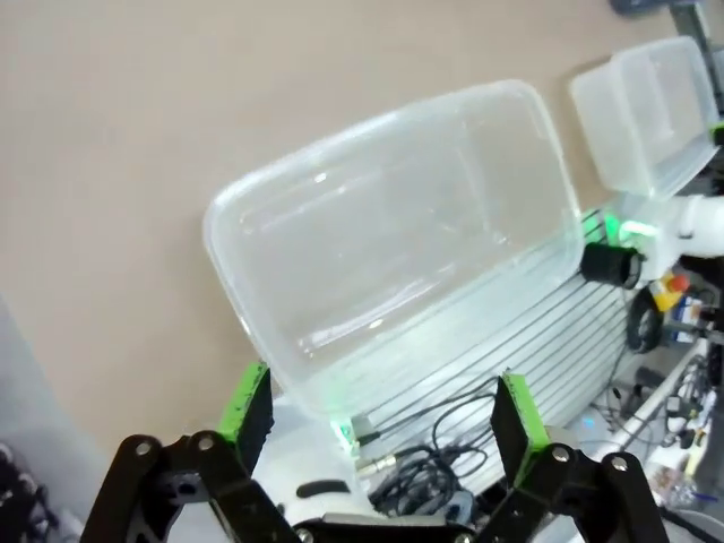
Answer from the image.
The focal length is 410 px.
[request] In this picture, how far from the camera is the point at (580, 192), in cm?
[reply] Somewhere near 51.2cm.
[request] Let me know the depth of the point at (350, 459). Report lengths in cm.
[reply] The camera is 49.2cm from the point at (350, 459).
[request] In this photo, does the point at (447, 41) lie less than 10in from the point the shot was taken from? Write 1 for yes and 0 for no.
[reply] 0
